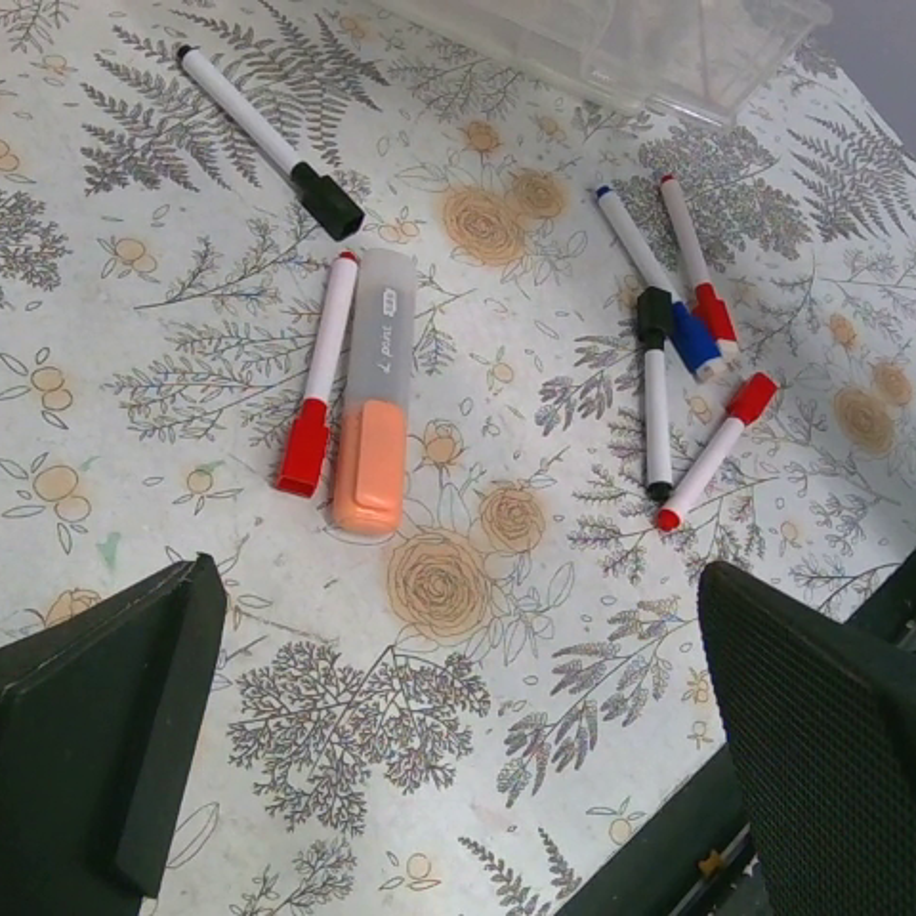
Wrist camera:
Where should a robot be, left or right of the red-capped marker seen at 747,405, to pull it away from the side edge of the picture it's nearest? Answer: left
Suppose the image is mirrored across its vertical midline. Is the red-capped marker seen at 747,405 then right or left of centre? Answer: left
